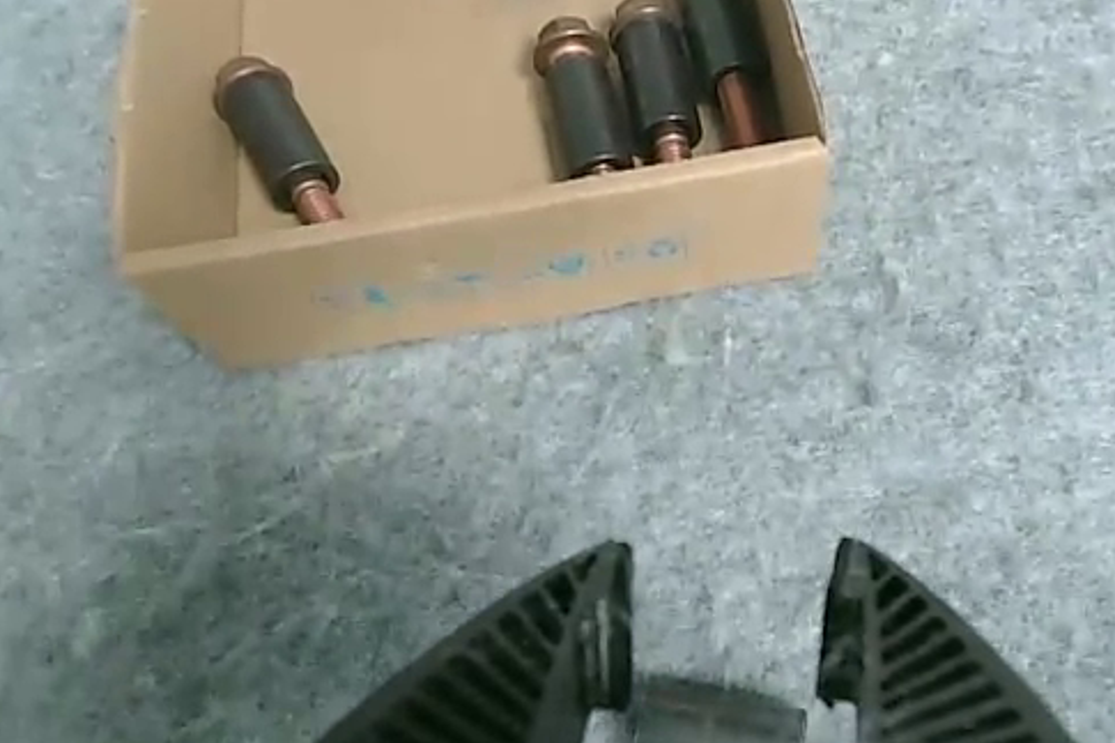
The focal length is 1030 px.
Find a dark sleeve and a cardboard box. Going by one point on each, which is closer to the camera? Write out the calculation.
Dark sleeve: pixel (723, 734), depth ~ 20.7 cm
Cardboard box: pixel (470, 274), depth ~ 23.6 cm
Compare the depths: 20.7 < 23.6
Closer to the camera: dark sleeve
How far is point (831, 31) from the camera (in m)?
0.297
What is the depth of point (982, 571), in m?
0.231
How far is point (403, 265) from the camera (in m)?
0.229
